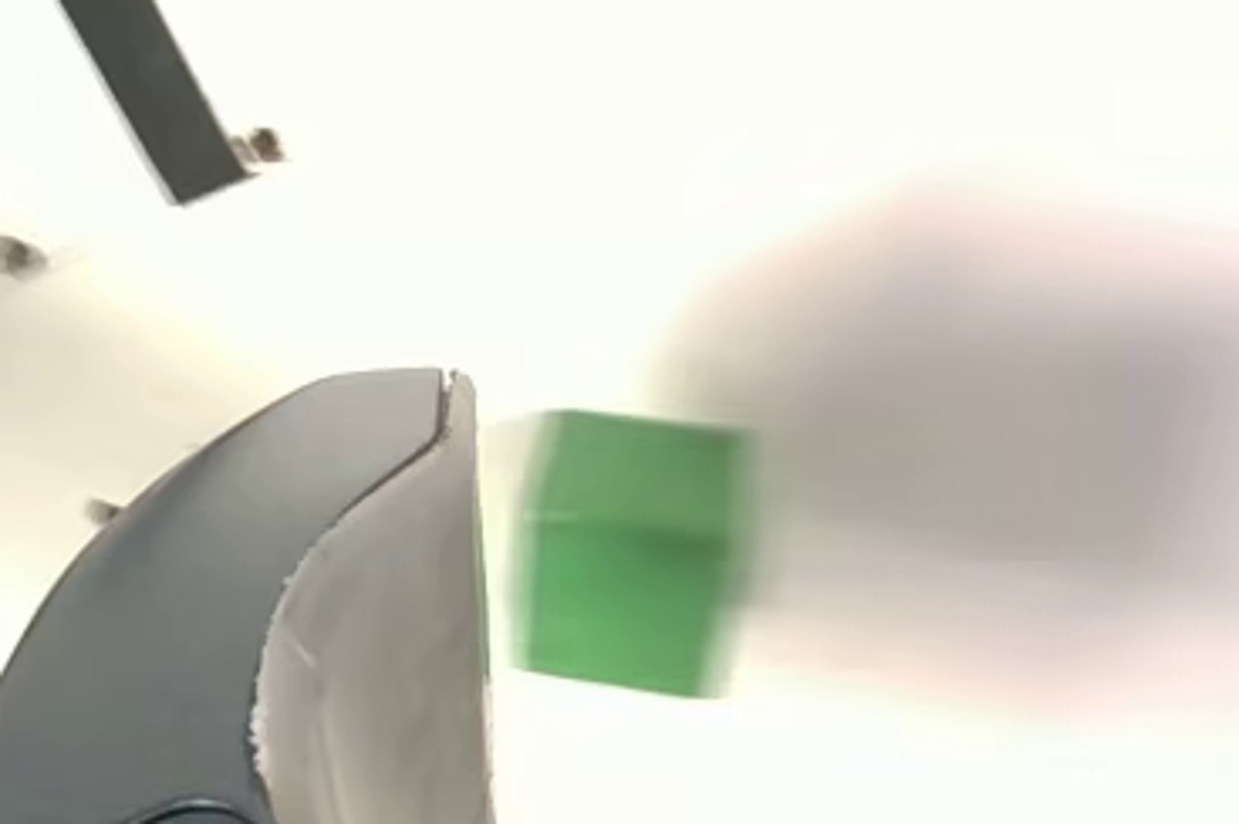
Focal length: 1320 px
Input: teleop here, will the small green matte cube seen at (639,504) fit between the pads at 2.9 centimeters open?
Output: No
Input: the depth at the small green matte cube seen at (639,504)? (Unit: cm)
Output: 24.5 centimeters
